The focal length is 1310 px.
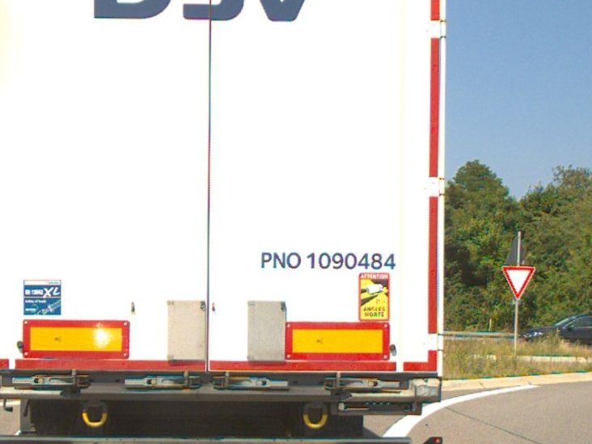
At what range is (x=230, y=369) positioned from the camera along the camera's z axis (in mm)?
6902

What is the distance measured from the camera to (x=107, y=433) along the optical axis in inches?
345

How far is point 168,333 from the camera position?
7320 mm

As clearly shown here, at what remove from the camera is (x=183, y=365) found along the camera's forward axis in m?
6.89

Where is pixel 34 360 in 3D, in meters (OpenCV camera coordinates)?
(-1.39, 0.70, 6.82)

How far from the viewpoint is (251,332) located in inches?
288

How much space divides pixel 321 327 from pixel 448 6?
1.82 metres

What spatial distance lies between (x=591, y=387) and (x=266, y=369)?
20753 millimetres

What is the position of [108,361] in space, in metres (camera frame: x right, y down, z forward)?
(-0.99, 0.70, 6.87)

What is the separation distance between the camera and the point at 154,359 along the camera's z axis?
6.89 meters

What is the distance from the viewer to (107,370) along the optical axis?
6.93 m

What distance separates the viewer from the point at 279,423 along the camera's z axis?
9511 millimetres

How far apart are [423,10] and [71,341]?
8.31 ft

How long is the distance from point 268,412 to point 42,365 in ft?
7.92

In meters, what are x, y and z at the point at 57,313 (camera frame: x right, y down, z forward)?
(-1.32, 0.48, 7.15)

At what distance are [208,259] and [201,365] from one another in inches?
23.1

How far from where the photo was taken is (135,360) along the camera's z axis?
6890 mm
